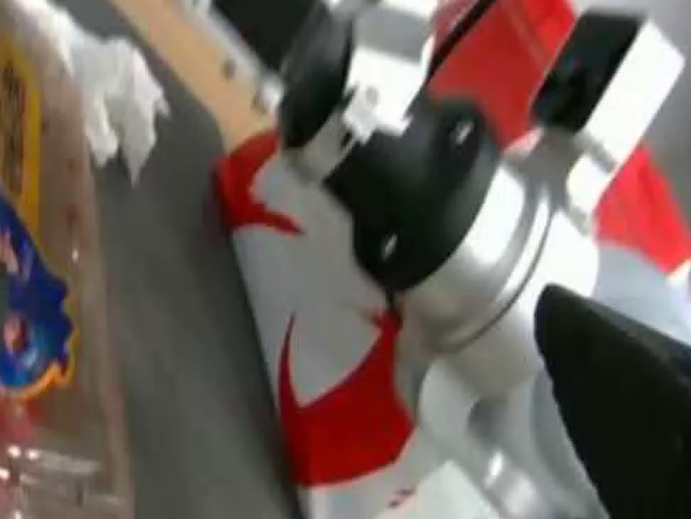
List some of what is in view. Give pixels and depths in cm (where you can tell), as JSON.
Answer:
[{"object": "crumpled tissue", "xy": [112, 85], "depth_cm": 40.5}, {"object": "tray", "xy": [19, 290]}]

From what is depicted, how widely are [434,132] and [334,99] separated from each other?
0.131 feet

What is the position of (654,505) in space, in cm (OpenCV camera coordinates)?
(4.3, 2.6, 10.4)

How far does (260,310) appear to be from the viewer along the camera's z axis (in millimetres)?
541

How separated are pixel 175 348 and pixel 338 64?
0.684 feet

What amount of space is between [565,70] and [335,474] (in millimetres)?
264

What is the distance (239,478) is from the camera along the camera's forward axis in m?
0.407

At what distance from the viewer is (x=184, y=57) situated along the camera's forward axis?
0.659 metres

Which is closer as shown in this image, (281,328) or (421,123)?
(421,123)

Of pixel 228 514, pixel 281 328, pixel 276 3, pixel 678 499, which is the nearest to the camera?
pixel 678 499

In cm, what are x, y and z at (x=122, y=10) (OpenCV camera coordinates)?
(-18.1, -15.2, 54.6)

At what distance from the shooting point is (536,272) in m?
0.266

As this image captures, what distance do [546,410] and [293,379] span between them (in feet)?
0.856

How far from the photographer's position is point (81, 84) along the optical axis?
1.310 ft

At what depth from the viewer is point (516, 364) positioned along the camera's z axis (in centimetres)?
27.2

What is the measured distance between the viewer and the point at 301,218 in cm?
53.8

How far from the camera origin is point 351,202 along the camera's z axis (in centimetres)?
26.4
